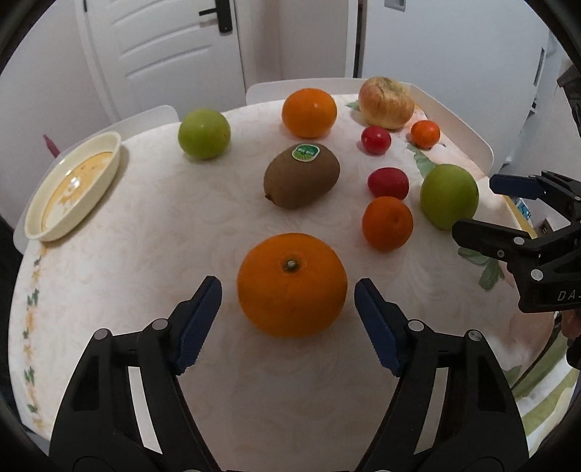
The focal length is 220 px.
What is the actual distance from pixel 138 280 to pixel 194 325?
0.10 meters

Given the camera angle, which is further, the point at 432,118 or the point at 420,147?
the point at 432,118

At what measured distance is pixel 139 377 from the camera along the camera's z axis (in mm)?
95

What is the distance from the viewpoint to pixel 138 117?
0.816 ft

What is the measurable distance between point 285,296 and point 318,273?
0.02 m

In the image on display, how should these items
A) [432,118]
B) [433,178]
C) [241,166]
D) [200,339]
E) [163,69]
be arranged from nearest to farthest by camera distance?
[200,339] → [433,178] → [241,166] → [432,118] → [163,69]

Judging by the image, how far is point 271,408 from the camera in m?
0.09

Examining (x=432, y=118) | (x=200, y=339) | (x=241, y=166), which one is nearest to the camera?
(x=200, y=339)

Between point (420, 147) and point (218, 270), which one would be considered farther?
point (420, 147)

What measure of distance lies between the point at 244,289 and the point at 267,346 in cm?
4.2

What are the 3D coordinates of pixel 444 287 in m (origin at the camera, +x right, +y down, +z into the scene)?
(0.111, 0.047, 0.127)

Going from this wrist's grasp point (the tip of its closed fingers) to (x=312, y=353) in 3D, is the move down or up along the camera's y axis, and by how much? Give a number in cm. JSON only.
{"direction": "down", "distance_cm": 3.9}

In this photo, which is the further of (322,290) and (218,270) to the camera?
(218,270)

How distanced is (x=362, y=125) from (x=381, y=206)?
164mm

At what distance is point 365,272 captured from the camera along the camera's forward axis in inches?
5.50

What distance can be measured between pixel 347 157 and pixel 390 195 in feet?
0.23

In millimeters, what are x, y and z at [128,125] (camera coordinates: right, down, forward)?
(-244, -147, 252)

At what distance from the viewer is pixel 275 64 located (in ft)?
2.99

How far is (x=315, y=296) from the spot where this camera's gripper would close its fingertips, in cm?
3.9

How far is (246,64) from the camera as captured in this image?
2.900 ft

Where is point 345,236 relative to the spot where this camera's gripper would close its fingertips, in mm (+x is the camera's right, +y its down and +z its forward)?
(41, -25, 27)

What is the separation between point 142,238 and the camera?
161 mm

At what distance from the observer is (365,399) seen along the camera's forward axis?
0.09 meters

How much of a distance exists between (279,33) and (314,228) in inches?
42.14

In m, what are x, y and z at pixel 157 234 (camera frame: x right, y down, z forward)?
(-0.110, 0.010, 0.164)

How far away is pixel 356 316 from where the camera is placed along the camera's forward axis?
122 mm

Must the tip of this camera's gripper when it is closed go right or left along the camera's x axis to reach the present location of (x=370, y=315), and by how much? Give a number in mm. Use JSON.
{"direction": "right", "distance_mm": 36}
